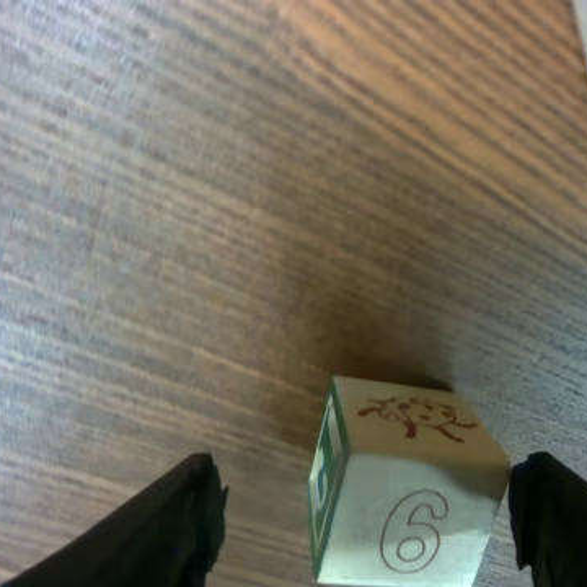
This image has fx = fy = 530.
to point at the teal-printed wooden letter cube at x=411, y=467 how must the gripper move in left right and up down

Jog 0.7 centimetres to the right and 0.6 centimetres up.

